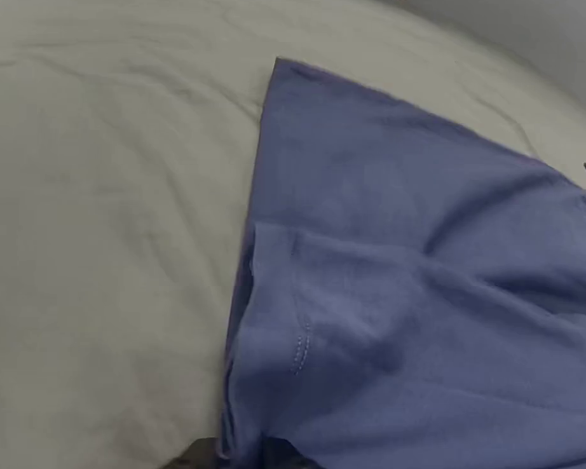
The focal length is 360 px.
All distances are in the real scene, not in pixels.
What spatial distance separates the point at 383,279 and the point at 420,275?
2.5 centimetres

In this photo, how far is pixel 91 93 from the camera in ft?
0.676

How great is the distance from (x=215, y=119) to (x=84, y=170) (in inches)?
3.34

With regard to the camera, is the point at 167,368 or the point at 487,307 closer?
the point at 167,368

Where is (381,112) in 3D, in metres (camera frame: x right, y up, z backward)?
(0.072, 0.098, -0.279)

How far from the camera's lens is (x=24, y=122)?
0.578ft

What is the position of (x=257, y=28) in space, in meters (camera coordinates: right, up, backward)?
(-0.030, 0.211, -0.333)

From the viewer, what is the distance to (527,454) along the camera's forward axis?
0.481 feet

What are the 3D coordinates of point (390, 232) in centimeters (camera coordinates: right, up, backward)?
(5.5, 0.2, -20.1)

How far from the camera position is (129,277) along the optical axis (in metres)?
0.137

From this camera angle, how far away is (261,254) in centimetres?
16.7

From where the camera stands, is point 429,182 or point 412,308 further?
point 429,182

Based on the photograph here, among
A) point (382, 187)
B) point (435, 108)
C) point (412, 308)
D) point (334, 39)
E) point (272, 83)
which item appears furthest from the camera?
point (334, 39)

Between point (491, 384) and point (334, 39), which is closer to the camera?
point (491, 384)

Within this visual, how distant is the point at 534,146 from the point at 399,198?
0.264 metres

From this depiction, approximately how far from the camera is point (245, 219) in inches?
6.83

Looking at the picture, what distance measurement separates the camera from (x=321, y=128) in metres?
0.245

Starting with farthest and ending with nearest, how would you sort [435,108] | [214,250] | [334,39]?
1. [334,39]
2. [435,108]
3. [214,250]

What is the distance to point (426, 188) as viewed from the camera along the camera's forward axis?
0.772 feet

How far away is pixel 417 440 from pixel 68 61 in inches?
13.31

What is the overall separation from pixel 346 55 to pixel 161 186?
26.0 cm

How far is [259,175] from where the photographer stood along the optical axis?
0.641 feet

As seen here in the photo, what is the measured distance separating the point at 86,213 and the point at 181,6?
0.321 metres
